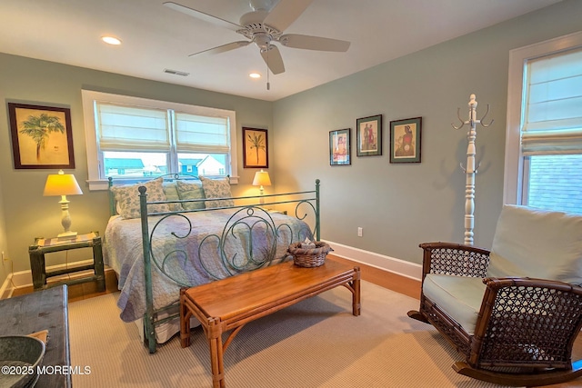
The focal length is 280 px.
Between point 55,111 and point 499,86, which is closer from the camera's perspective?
point 499,86

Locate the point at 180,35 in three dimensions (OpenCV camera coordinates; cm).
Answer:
(-101, -144, 252)

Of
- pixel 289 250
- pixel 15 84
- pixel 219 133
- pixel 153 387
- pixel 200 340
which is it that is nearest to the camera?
pixel 153 387

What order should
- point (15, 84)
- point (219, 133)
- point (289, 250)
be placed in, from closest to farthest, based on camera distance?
1. point (289, 250)
2. point (15, 84)
3. point (219, 133)

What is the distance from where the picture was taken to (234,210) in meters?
3.56

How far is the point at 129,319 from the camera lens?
1819mm

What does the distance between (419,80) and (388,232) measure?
175 cm

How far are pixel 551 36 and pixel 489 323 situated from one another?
226 cm

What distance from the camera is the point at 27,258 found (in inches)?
120

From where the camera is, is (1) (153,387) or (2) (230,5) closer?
(1) (153,387)

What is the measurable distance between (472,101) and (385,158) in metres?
1.15

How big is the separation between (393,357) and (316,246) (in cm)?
97

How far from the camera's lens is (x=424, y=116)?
2.96 metres

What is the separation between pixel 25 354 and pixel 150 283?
1.10 m

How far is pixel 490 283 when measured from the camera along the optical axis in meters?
1.42

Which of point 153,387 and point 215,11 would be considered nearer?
point 153,387

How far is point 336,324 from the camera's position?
2.22m

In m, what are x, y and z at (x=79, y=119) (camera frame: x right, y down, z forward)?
(-2.49, -0.88, 3.26)

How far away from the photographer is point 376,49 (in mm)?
2877

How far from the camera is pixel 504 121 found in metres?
2.43

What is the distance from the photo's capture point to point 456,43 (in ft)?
8.78

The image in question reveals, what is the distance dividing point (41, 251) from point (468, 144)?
4.10 meters

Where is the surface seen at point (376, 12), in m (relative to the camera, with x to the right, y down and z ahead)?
(0.67, -1.44, 2.19)
